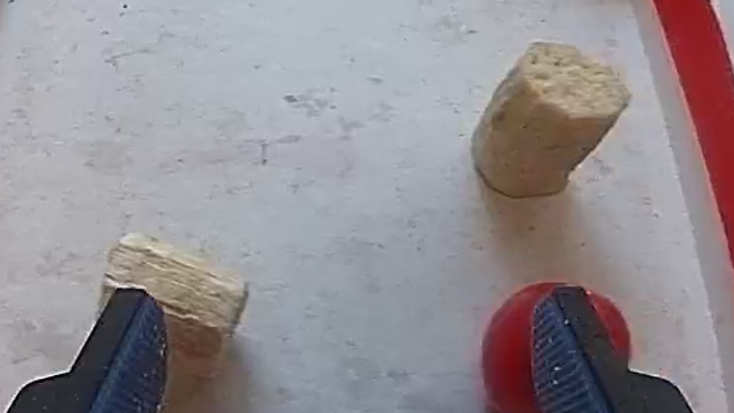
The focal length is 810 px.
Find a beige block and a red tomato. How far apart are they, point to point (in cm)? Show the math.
Beige block: at (558, 103), depth ≈ 17.5 cm
Red tomato: at (506, 345), depth ≈ 15.6 cm
Gap across the image ≈ 5.1 cm
Depth gap = 17.5 - 15.6 = 1.9 cm
Straight-line distance = sqrt(gap across the image^2 + depth gap^2) = sqrt(5.1^2 + 1.9^2) = 5.4 cm
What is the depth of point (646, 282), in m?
0.19
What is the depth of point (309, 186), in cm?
19.4
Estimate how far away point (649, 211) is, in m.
0.21
